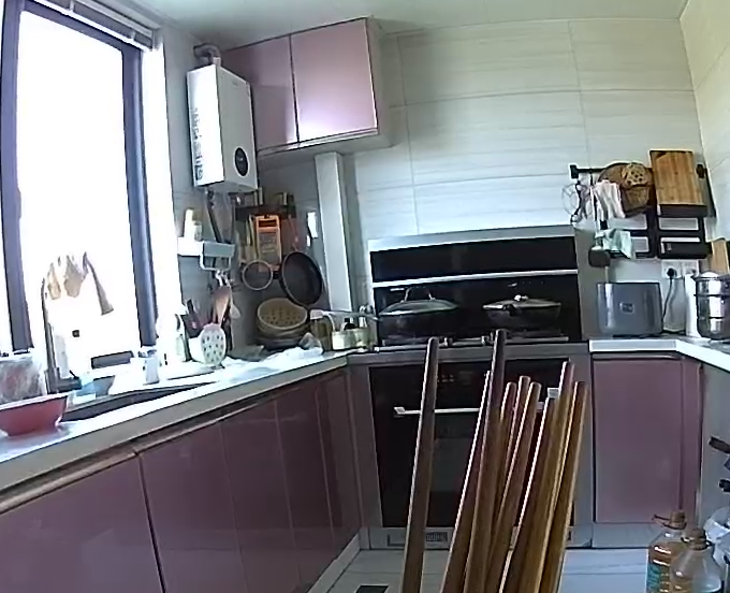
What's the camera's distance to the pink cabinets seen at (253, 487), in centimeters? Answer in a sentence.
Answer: The depth of the pink cabinets seen at (253, 487) is 169.6 centimeters.
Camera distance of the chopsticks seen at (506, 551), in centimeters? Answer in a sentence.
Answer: Seen from the camera, the chopsticks seen at (506, 551) lies at a depth of 21.4 centimeters.
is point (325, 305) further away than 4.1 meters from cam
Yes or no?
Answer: no
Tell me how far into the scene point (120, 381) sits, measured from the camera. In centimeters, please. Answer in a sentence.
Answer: Seen from the camera, point (120, 381) lies at a depth of 198.6 centimeters.
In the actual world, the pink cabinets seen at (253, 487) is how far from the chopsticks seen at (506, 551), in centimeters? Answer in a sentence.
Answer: The actual distance between the pink cabinets seen at (253, 487) and the chopsticks seen at (506, 551) is close to 157.8 centimeters.
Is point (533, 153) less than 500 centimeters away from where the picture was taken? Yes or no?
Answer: yes
